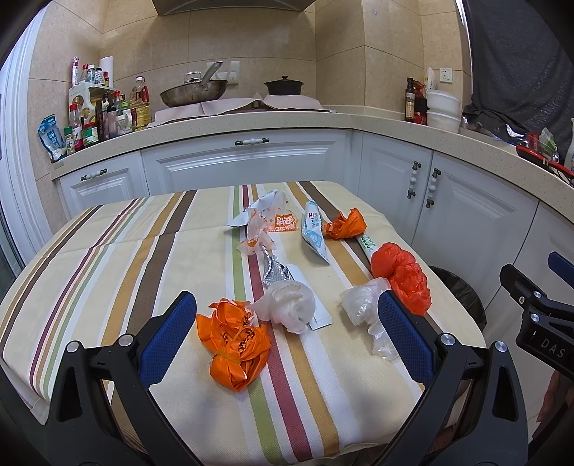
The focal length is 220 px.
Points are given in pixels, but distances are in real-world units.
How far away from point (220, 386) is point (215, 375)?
2.0cm

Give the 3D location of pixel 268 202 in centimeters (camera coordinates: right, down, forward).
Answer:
(-3.3, -4.8, 36.0)

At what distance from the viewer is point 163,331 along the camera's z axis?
0.248 feet

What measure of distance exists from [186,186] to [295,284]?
2.245ft

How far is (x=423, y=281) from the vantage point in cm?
18.4

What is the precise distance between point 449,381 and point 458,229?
603 mm

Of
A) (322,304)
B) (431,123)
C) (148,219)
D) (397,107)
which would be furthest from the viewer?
(397,107)

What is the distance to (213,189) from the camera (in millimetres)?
523

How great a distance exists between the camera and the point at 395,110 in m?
0.91

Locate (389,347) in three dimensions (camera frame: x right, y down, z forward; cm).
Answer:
(8.9, 10.2, 16.2)

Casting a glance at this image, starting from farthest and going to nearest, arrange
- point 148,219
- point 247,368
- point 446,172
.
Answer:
point 446,172, point 148,219, point 247,368

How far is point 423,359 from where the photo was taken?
0.06m

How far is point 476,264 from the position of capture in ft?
1.39

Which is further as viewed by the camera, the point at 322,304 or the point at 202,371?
the point at 322,304

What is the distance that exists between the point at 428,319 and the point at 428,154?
52.7 centimetres

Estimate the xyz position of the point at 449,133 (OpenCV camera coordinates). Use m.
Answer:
(0.406, -0.249, 0.406)

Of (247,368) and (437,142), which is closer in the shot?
(247,368)

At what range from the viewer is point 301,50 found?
3.404 feet

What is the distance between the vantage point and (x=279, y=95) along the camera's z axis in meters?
0.89

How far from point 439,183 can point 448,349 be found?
2.017 ft

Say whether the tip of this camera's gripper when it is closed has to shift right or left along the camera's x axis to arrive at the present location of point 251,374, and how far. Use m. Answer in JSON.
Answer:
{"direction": "left", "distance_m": 0.026}

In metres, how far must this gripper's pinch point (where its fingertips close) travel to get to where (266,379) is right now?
0.09

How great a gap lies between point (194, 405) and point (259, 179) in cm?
75.1

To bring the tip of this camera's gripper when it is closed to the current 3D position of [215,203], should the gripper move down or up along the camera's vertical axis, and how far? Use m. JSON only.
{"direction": "up", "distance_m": 0.095}

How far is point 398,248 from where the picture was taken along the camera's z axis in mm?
229

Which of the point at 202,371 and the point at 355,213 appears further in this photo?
the point at 355,213

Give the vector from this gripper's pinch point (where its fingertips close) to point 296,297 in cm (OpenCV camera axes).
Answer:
(0.7, 1.7, 3.9)
